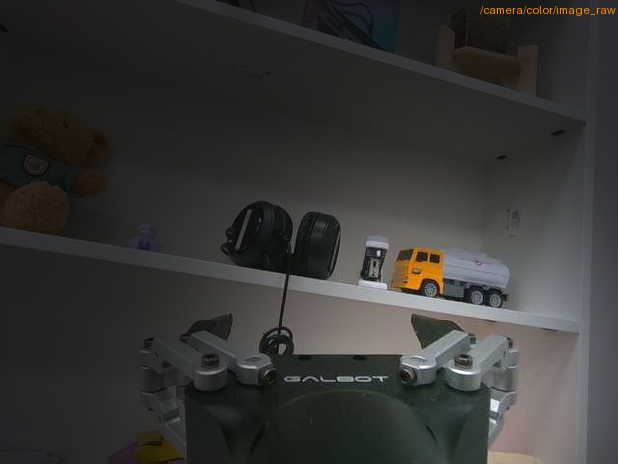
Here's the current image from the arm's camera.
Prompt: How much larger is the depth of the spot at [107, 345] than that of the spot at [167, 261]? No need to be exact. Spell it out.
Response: One hundred eighty-six millimetres

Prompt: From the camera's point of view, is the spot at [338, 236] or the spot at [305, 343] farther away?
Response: The spot at [305, 343]

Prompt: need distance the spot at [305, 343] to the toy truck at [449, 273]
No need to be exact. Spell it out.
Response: Two hundred eighty-seven millimetres

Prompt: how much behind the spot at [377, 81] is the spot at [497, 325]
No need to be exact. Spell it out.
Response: One hundred thirty-one millimetres

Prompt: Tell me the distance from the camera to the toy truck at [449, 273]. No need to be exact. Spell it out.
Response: Six hundred forty-five millimetres

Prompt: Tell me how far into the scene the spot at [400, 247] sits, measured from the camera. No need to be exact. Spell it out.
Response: Seven hundred seventy-nine millimetres

